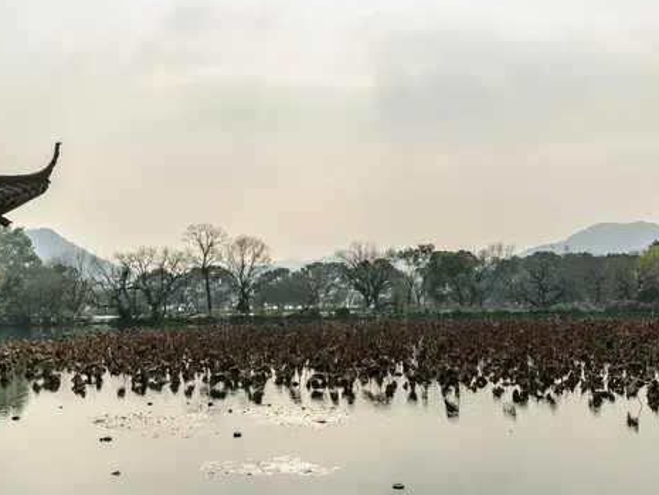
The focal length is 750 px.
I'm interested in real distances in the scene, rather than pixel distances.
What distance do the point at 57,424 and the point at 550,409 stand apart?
13.5 meters

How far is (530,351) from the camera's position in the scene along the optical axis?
31.9 meters

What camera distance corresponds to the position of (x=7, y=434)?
19.1 meters

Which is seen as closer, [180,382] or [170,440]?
[170,440]

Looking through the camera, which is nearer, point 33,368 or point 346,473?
point 346,473

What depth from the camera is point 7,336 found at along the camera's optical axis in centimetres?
6182

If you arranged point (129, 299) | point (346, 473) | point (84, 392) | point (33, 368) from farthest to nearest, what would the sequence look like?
point (129, 299) → point (33, 368) → point (84, 392) → point (346, 473)

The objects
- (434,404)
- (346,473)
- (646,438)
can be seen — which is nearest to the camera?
(346,473)

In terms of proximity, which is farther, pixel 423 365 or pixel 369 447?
pixel 423 365

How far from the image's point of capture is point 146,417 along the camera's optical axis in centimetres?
2069

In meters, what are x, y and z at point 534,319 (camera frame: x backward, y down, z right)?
(-54.47, 5.28, 15.00)

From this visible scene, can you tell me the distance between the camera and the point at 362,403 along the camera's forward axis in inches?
879

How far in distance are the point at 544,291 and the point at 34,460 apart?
219 ft

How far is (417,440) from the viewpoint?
1720cm

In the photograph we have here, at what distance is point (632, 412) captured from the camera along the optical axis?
20.1 m

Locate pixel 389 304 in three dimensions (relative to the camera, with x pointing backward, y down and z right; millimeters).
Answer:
(-79741, 6043, 6352)

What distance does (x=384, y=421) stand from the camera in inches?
762

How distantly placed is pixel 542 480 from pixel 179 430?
906 centimetres

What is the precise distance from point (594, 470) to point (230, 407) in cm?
1105

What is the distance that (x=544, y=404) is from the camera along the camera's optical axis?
21680 mm

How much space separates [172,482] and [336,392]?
11.0 metres

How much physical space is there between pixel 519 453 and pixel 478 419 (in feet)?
12.6

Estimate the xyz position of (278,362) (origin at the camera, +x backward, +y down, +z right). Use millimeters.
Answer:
(-29894, 4569, -2027)
